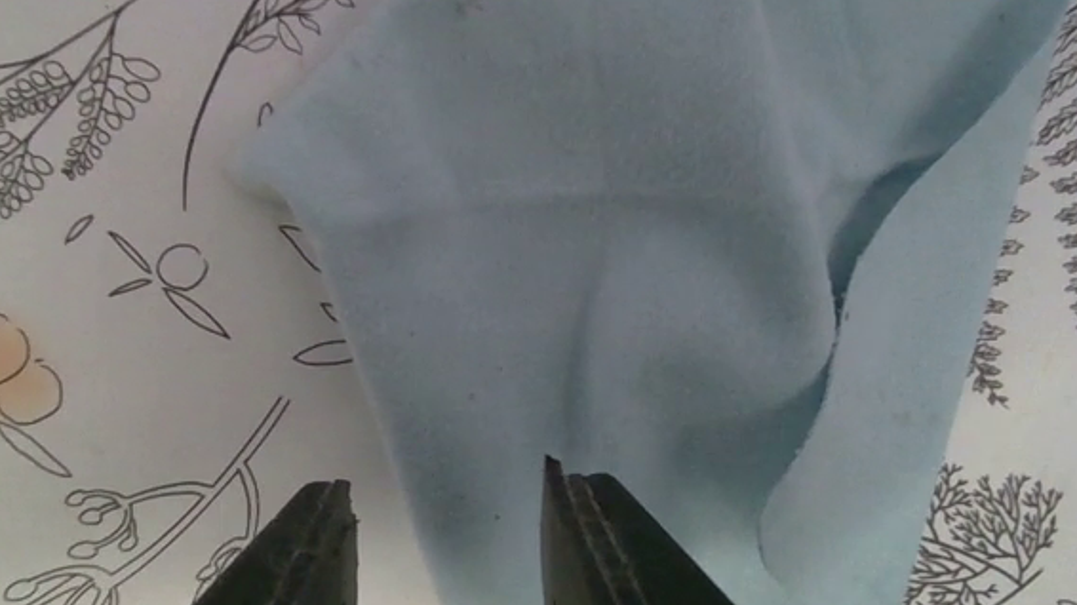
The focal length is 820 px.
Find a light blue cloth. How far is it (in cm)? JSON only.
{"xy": [640, 164], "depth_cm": 10.9}
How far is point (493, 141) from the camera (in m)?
0.110
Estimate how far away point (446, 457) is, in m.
0.114
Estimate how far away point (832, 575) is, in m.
0.113
